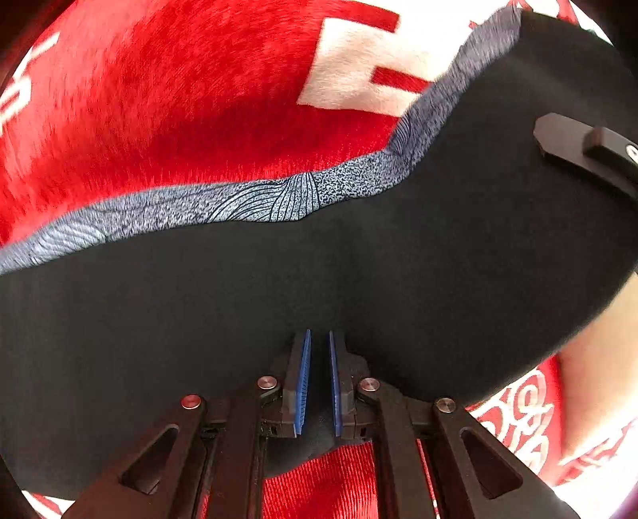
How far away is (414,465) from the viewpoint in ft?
0.138

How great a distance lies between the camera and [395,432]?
0.179ft

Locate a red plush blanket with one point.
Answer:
(160,100)

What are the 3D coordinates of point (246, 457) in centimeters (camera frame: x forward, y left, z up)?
(4.7, 1.9, -4.6)

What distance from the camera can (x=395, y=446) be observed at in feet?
0.161

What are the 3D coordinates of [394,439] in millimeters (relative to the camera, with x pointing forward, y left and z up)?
(52, -19, -44)

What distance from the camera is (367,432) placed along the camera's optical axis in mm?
68

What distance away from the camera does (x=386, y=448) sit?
4.9 centimetres

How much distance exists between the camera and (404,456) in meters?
0.045

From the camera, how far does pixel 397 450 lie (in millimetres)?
47

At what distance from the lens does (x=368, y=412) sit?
0.071 m

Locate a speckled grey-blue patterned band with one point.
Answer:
(255, 199)
